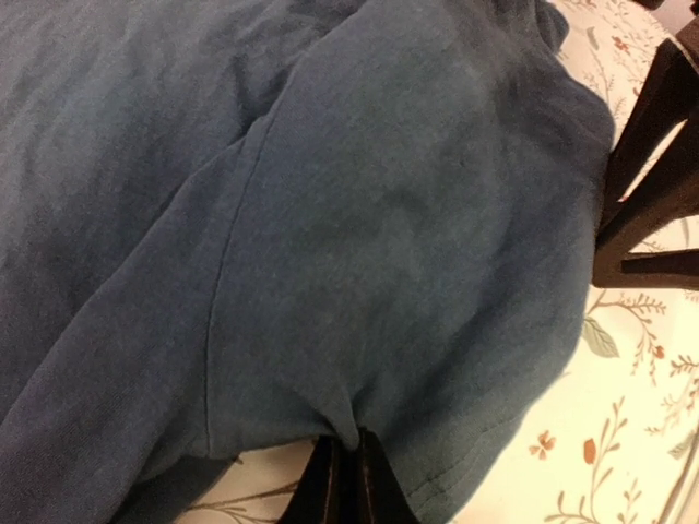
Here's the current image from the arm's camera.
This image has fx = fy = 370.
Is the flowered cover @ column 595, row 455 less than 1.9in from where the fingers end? No.
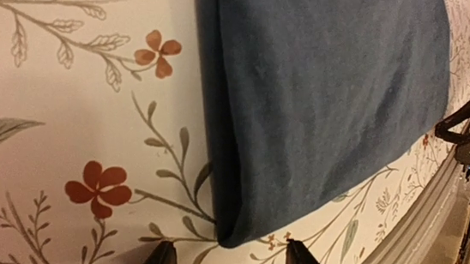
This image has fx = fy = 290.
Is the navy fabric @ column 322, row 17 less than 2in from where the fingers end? No.
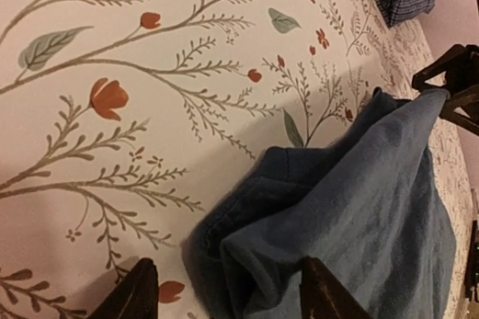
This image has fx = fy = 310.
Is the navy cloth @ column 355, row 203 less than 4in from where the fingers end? Yes.
